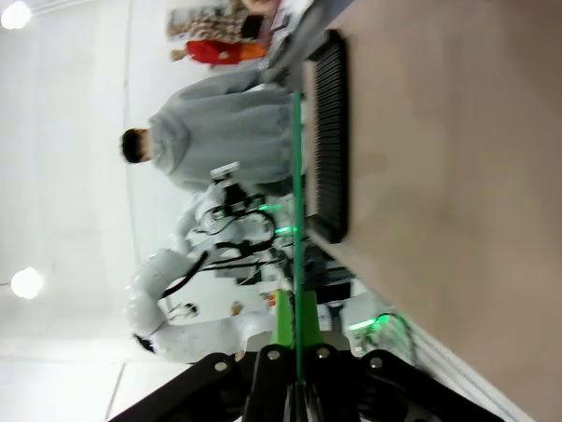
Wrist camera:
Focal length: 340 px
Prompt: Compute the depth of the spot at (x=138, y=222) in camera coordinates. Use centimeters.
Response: 490.3 cm

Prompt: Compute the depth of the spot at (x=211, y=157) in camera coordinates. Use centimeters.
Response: 147.2 cm

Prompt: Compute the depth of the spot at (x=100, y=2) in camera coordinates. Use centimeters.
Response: 376.9 cm

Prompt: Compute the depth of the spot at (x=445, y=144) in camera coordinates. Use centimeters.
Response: 40.2 cm

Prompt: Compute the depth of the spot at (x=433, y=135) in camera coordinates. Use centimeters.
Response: 42.5 cm

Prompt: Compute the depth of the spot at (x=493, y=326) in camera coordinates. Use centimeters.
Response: 32.1 cm

